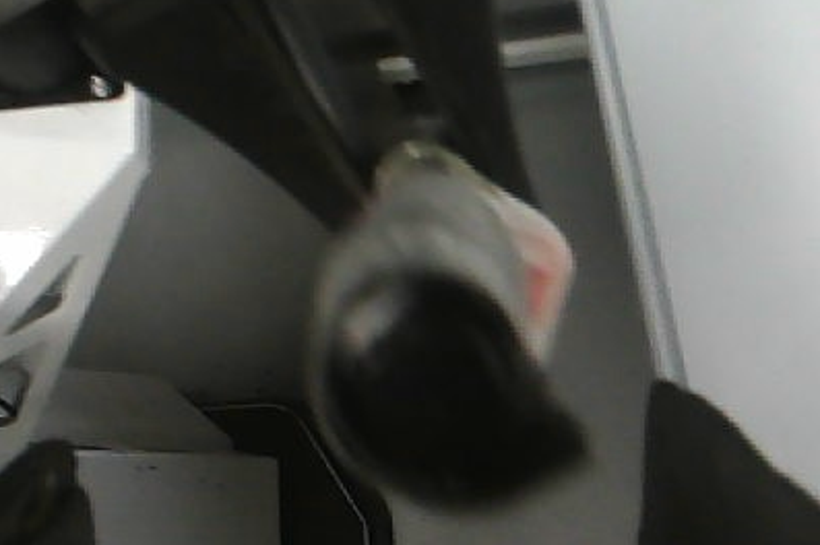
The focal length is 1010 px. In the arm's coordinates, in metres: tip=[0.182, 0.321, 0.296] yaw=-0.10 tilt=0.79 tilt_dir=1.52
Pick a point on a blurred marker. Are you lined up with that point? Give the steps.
Blurred marker: at (445, 325)
Where the gripper would land if it went straight down: (378, 506)
Offset right in the image ≈ 0.008 m
Offset up in the image ≈ 0.012 m
Image right, in the arm's axes = (cos(yaw), sin(yaw)) = (cos(-0.10), sin(-0.10)) = (0.995, -0.100)
Image up, in the arm's axes = (-sin(yaw), cos(yaw)) = (0.100, 0.995)
Move = offset right × image right + offset up × image up = 0.008 × (0.995, -0.100) + 0.012 × (0.100, 0.995) = (0.009, 0.011) m
Target = tip + move = (0.182, 0.321) + (0.009, 0.011) = (0.191, 0.332) m
Length of the move = √(0.009² + 0.011²) = 0.014 m
Lined up (within 0.02 m)? 0.014 < 0.02, so yes
